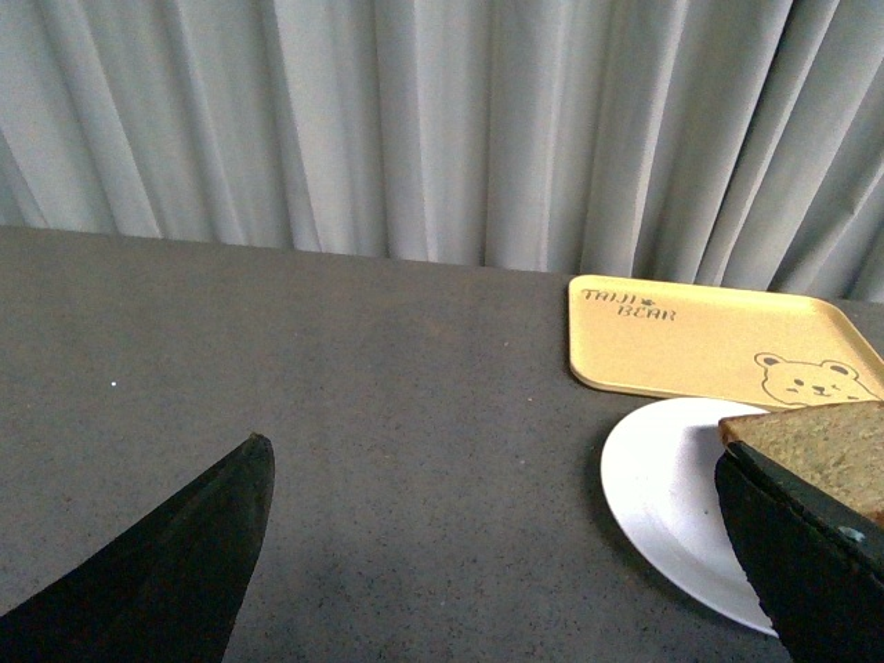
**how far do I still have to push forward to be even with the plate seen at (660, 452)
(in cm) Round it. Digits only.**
24

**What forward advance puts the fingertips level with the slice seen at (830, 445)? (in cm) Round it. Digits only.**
20

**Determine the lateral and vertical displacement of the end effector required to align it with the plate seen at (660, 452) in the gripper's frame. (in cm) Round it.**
right by 16, down by 22

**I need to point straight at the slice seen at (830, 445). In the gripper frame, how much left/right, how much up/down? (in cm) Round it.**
right by 25, down by 17

